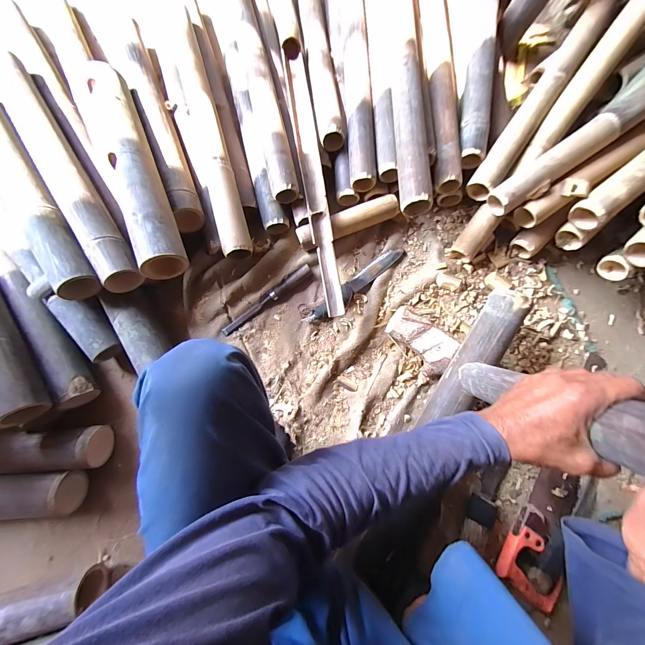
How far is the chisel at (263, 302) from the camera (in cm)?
62.8
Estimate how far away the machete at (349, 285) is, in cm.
63.6
